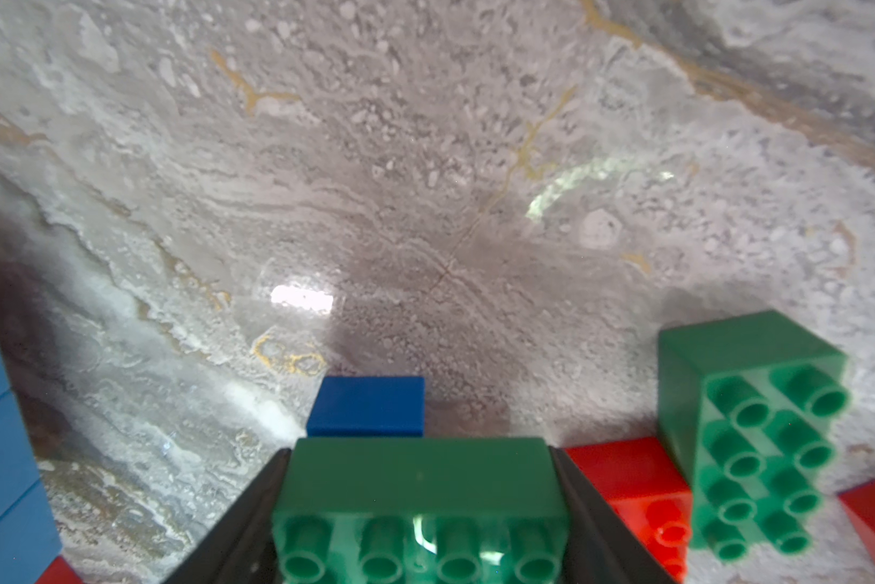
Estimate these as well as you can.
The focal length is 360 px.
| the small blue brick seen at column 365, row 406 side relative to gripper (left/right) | left |
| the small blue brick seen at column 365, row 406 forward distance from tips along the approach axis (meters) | 0.012 |
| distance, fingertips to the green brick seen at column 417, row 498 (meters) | 0.018 |
